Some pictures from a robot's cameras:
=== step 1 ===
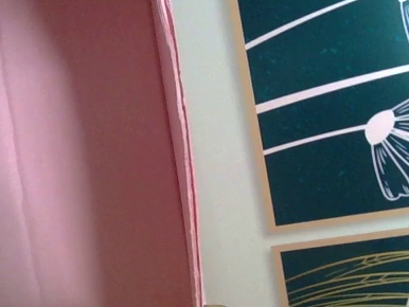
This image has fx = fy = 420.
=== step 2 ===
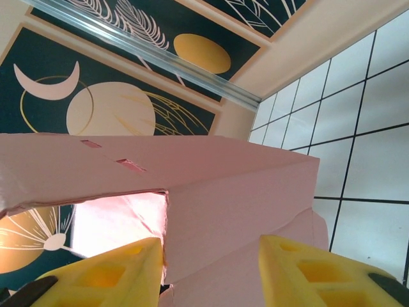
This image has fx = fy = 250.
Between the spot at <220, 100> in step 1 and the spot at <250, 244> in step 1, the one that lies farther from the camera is the spot at <250, 244> in step 1.
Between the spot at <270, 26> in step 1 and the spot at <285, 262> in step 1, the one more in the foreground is the spot at <270, 26> in step 1.
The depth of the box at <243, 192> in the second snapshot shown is 4.9 in.
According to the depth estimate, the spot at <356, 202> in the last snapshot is 13.2 in from the camera.
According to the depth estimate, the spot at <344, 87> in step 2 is 17.6 in from the camera.
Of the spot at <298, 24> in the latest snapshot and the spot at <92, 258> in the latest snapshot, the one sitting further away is the spot at <298, 24> in the latest snapshot.
